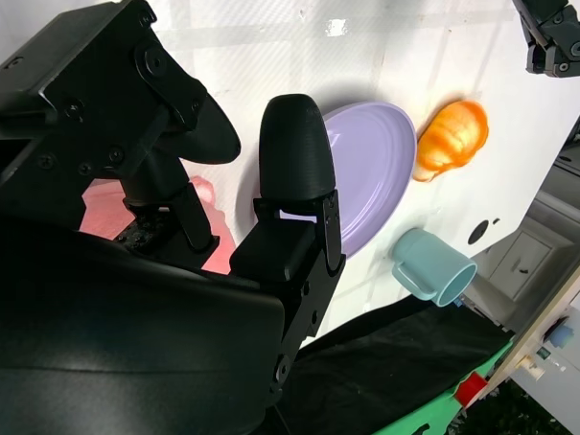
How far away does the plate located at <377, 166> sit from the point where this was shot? 40.1 centimeters
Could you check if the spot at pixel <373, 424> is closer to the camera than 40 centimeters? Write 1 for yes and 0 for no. 0
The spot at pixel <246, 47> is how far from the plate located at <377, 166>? 19.5 centimeters
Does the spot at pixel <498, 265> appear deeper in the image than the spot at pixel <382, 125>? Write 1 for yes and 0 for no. 1
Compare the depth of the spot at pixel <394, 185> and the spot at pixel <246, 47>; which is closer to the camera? the spot at pixel <246, 47>
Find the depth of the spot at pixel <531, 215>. 206.0 centimeters
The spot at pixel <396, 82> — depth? 36.0 centimeters
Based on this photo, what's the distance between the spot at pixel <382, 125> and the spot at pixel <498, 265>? 203.8 centimeters
